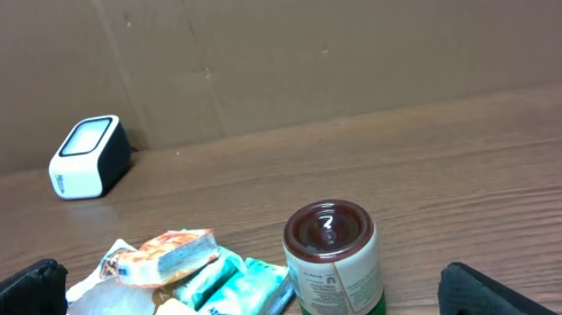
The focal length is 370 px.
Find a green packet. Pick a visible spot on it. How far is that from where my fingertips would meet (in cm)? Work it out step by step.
Where the fingertips would meet: at (260, 280), depth ≈ 9.5 cm
Green packet: at (246, 305), depth ≈ 28.3 cm
Forward = object depth - fingertip depth = 28.3 - 9.5 = 18.8 cm
Right of the fingertips ≈ -1.2 cm
Down from the fingertips ≈ 8.8 cm
Distance = √(forward² + right² + down²) = √(18.8² + (-1.2)² + 8.8²) = 20.8 cm
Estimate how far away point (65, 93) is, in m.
0.66
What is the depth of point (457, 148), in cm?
45.3
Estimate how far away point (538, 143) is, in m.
0.42
